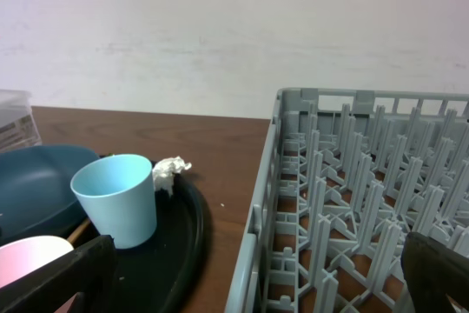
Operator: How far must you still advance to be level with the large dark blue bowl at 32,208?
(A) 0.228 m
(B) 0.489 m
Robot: A
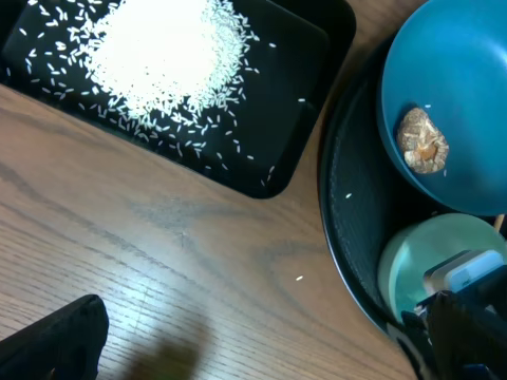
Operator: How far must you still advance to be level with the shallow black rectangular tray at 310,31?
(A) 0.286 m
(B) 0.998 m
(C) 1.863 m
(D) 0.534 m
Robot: A
